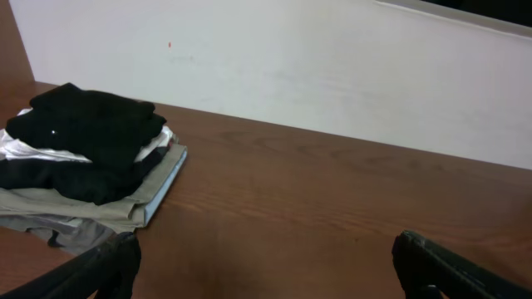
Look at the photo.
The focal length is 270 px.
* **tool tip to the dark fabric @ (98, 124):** 438 millimetres
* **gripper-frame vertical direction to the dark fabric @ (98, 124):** down
